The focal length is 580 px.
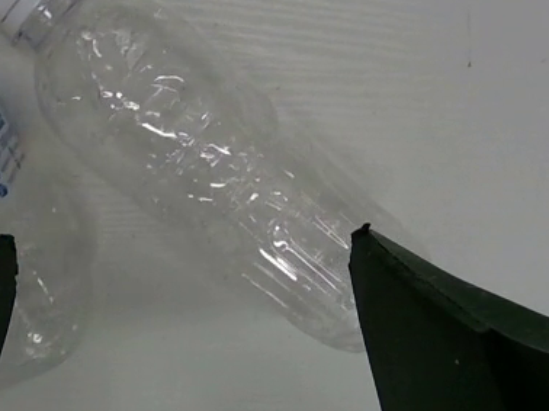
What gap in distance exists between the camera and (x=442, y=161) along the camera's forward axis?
0.948 ft

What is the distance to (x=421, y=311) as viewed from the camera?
0.342 feet

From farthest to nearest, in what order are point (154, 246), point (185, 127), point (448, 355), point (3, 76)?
point (154, 246) > point (185, 127) > point (3, 76) > point (448, 355)

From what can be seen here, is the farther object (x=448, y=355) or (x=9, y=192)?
(x=9, y=192)

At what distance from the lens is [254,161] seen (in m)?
0.265

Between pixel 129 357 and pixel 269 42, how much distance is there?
0.173 m

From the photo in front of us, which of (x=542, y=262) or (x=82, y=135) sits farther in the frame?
(x=542, y=262)

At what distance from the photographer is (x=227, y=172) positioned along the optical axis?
0.264m

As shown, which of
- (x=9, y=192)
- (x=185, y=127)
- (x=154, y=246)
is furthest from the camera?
(x=154, y=246)

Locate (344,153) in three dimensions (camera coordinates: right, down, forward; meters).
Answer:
(0.032, -0.025, 0.274)

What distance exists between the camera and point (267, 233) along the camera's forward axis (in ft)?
0.927

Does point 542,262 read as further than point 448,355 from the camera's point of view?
Yes

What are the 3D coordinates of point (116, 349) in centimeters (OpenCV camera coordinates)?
(-8.1, 7.3, 29.1)

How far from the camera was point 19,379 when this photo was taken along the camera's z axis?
0.285 m

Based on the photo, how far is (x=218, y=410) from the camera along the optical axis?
323 millimetres

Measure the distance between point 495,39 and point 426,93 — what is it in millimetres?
39

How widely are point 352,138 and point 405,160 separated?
1.20 inches

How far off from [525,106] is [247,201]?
0.140m

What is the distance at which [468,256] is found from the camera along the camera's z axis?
0.317m

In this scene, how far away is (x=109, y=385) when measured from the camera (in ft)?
0.982

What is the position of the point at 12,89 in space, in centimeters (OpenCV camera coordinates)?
(-10.9, -4.8, 22.6)

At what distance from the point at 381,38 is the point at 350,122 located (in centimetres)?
4.0

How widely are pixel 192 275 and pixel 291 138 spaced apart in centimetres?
8.3
